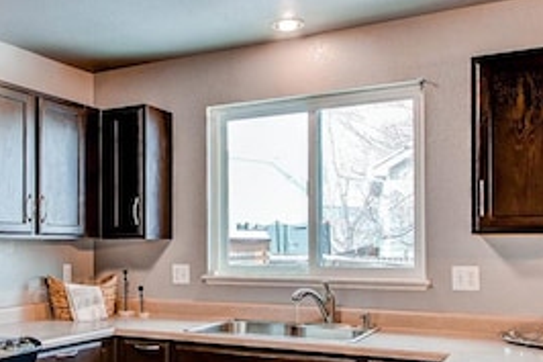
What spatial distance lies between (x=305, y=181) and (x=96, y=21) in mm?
1405

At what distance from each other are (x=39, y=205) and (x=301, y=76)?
158 centimetres

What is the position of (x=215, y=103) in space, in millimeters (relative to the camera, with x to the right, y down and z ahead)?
(-348, -449, 3839)

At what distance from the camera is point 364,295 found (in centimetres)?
341

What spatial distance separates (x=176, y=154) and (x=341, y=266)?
47.3 inches

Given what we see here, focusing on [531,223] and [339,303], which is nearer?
[531,223]

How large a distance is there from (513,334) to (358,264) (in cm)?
83

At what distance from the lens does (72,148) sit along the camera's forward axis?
11.8 ft

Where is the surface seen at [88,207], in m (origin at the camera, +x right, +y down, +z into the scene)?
(-1.08, 0.16, 3.68)

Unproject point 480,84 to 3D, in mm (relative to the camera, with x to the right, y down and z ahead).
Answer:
(861, -394, 2943)

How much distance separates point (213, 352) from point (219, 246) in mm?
888

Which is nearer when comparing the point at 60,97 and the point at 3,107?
the point at 3,107

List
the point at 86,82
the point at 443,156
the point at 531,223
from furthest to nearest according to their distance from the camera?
the point at 86,82 > the point at 443,156 > the point at 531,223

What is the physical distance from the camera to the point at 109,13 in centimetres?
311

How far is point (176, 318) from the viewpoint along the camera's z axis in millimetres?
3750

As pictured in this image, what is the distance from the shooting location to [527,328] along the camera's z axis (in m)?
3.05

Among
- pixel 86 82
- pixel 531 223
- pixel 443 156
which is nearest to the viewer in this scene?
pixel 531 223

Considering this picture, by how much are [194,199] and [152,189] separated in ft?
0.92

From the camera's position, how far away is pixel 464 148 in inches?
130

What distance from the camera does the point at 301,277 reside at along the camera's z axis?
3.55m

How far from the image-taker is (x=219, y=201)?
151 inches

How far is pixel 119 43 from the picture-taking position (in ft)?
11.8
